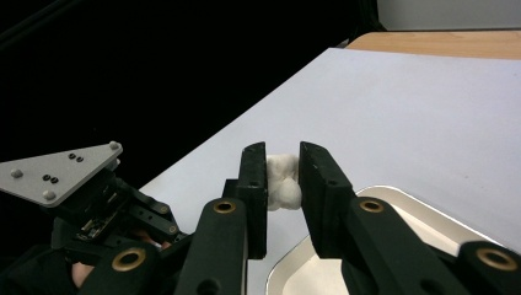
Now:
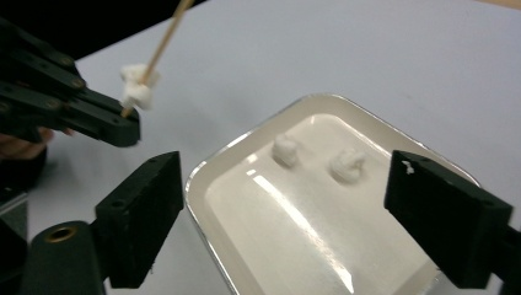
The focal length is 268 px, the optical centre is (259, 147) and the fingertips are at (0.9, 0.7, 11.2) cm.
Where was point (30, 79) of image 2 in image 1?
[145, 228]
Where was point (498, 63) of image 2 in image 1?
out of view
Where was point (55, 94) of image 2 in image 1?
[162, 237]
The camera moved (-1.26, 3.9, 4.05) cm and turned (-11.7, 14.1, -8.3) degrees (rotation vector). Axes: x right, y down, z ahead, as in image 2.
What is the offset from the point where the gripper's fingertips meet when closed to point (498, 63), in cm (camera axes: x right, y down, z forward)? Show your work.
In image 1: out of view, so can't triangulate
Estimated depth ≈ 23.4 cm
Right of the camera = (x - centre x) · depth / focal length = (498 - 259) · 23.4 / 268 = 20.9 cm
Down from the camera = (y - centre y) · depth / focal length = (63 - 147) · 23.4 / 268 = -7.3 cm
From the fingertips = (right, down, depth) - fingertips = (20.9, -7.3, 23.4) - (0.9, 0.7, 11.2) = (20.0, -8.0, 12.2) cm
Between the fingers? no
